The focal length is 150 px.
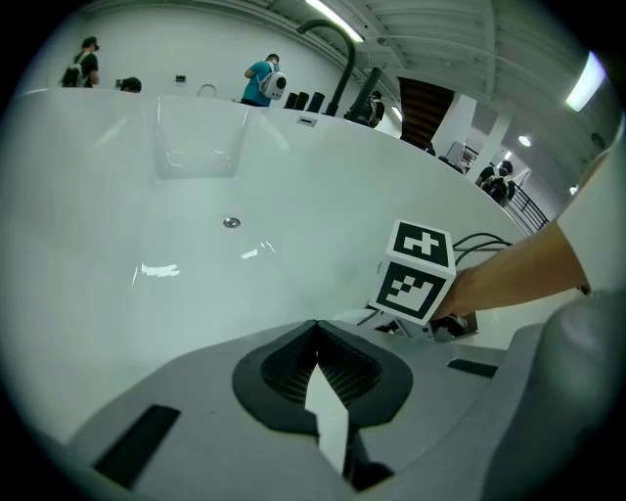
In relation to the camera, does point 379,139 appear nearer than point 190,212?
Yes

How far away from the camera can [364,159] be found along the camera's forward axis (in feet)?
0.967

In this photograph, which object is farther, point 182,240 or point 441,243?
point 182,240

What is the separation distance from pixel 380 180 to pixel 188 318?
1.695 ft

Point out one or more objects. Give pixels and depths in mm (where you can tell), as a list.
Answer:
- black curved faucet (349, 63)
- tub floor (231, 223): 529 mm

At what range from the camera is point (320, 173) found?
38.2 cm

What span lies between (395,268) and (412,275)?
1.6 cm

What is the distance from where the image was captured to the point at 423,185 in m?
0.223

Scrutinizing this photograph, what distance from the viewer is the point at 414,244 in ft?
0.386

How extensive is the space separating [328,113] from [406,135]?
492.5 cm

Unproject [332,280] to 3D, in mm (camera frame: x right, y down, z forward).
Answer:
(46, 78, 384)

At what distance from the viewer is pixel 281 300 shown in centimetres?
38.7

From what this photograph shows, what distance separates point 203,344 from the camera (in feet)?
0.771

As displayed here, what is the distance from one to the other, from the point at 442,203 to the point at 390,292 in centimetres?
20.8

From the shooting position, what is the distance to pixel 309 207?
418 mm

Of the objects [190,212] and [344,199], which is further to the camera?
[190,212]

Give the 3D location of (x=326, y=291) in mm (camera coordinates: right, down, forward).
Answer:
(32, 111, 397)

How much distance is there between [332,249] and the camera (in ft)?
1.236
